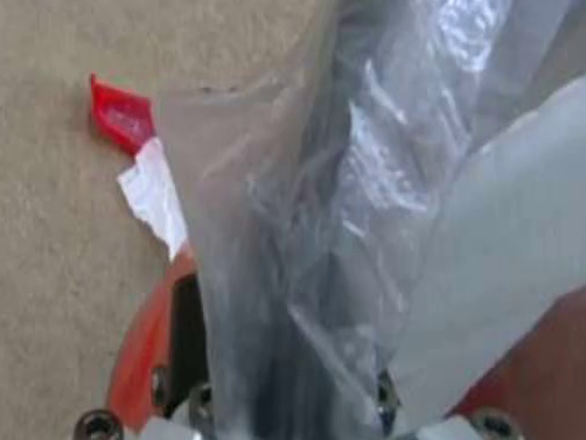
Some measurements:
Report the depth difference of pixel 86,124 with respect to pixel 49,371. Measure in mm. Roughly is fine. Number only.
93

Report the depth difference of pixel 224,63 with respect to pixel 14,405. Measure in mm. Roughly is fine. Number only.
251

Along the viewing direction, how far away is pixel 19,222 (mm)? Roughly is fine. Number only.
397

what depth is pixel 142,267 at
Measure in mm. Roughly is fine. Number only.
448

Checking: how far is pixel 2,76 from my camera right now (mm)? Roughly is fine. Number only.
433

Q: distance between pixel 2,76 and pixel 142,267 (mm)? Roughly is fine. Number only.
162

